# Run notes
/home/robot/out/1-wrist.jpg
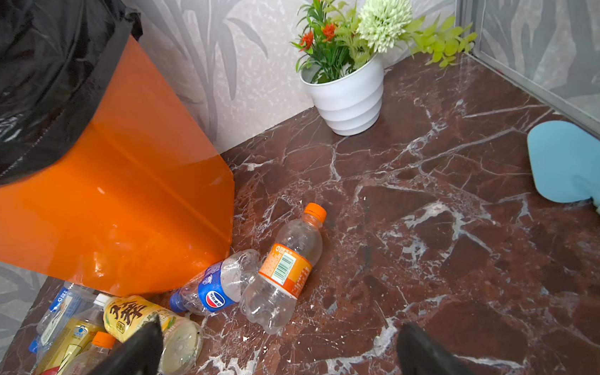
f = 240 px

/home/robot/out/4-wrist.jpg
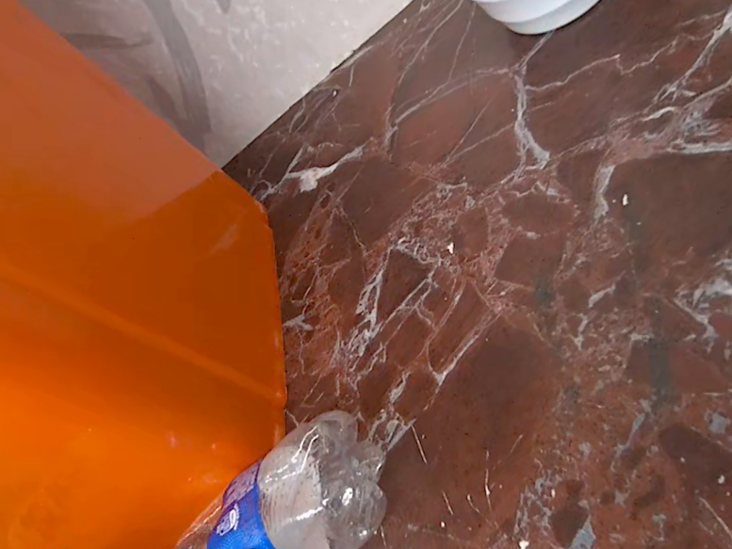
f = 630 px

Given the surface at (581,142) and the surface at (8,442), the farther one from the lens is the surface at (581,142).
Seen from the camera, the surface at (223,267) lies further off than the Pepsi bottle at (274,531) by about 110 mm.
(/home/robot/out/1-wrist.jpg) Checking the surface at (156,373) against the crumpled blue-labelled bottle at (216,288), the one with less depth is the surface at (156,373).
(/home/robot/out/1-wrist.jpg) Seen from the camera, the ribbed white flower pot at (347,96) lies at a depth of 376 mm.
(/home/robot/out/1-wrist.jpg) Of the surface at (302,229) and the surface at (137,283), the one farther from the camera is the surface at (137,283).
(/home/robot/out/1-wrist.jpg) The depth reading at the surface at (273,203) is 426 mm.
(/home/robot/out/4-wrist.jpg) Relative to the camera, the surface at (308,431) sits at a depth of 321 mm.
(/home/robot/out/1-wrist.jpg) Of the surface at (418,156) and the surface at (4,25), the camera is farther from the surface at (418,156).
